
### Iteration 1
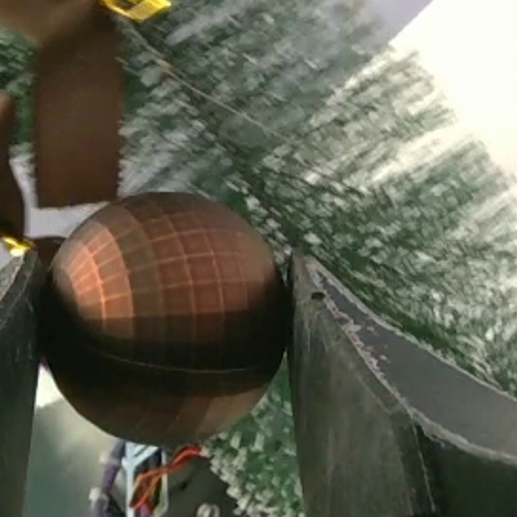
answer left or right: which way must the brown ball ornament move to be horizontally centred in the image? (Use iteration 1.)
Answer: Right

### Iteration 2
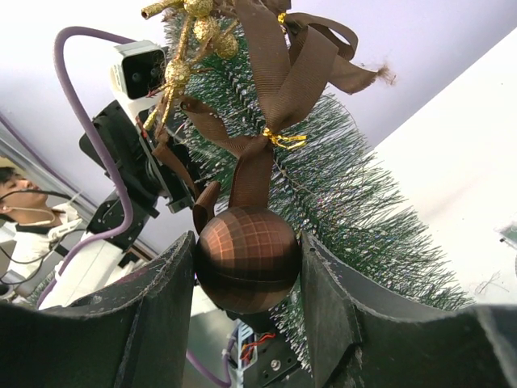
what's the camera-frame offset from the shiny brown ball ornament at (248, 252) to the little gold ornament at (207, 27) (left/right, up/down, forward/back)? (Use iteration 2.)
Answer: Left 2.1 centimetres / up 10.5 centimetres / forward 3.3 centimetres
